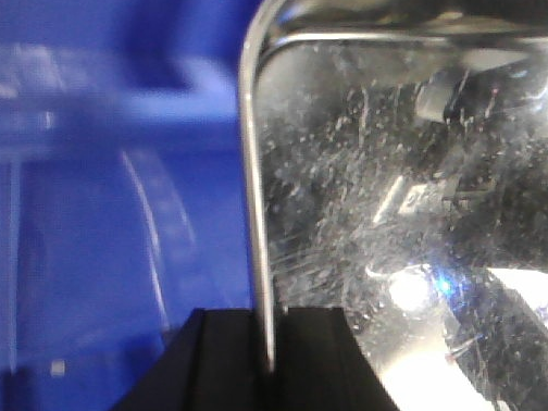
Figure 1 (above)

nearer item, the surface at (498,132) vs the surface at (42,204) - the surface at (498,132)
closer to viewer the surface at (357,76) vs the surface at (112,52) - the surface at (357,76)
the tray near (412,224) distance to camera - 16.6 cm
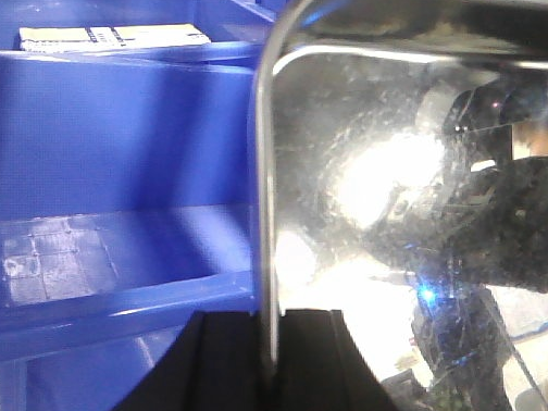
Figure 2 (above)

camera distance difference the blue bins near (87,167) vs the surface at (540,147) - 33.0 cm
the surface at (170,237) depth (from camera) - 53.7 cm
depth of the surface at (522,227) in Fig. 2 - 18.8 cm
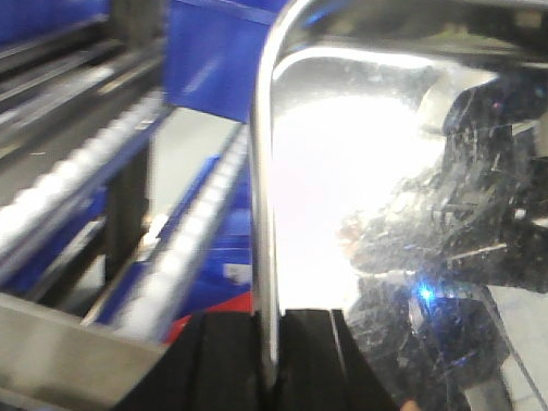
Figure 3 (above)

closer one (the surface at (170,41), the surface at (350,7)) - the surface at (350,7)
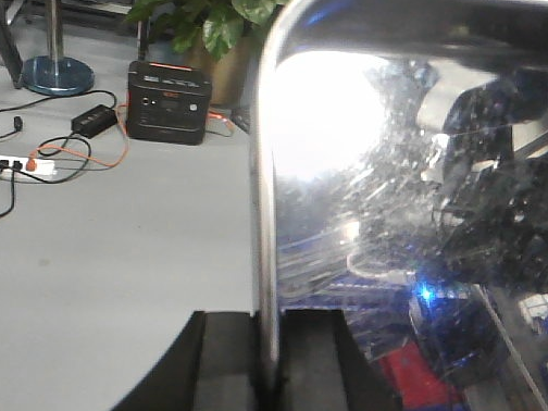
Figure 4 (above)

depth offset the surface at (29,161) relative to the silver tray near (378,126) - 153.9 cm
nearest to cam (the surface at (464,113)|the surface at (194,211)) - the surface at (464,113)
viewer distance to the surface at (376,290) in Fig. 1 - 16.4 cm
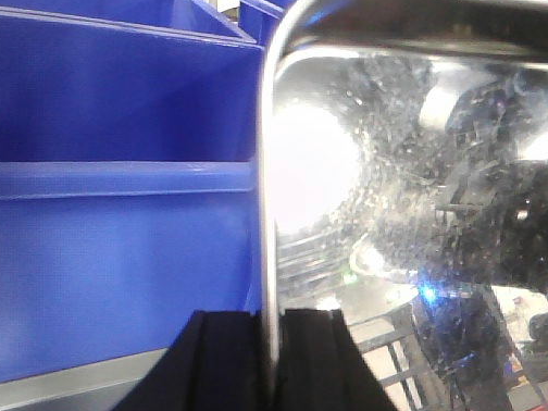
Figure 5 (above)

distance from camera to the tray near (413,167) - 17.8 cm
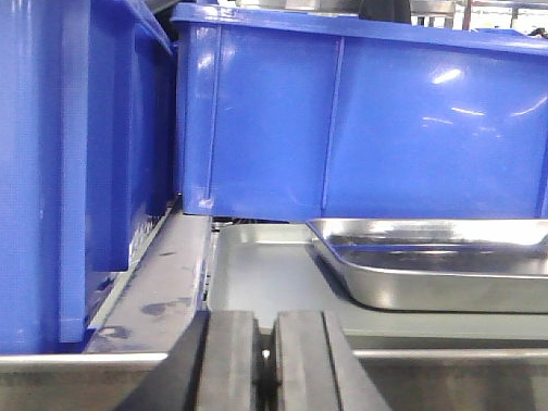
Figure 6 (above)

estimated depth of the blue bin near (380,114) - 44.8 cm
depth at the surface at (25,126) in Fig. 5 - 55.1 cm
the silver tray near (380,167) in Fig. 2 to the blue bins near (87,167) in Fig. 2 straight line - 41.6 cm
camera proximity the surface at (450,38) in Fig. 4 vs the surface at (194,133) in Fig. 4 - the surface at (450,38) in Fig. 4
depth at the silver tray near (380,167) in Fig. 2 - 16.4 cm
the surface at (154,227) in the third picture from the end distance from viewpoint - 171.3 cm
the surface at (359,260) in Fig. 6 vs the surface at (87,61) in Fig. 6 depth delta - 22.3 cm
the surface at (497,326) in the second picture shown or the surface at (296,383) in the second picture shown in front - the surface at (296,383) in the second picture shown
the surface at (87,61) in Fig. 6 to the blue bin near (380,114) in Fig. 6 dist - 29.6 cm
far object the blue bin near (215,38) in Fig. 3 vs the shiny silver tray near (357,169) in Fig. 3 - the blue bin
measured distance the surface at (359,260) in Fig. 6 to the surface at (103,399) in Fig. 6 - 24.7 cm
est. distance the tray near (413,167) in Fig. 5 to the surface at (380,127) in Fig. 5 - 1.9 cm
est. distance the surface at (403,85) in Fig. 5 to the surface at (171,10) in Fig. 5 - 72.6 cm
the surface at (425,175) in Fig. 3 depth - 19.0 cm
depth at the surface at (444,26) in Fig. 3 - 20.6 cm
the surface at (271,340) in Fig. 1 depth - 9.7 cm
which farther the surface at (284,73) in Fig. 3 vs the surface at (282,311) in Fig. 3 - the surface at (284,73) in Fig. 3
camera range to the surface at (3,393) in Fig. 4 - 114.9 cm
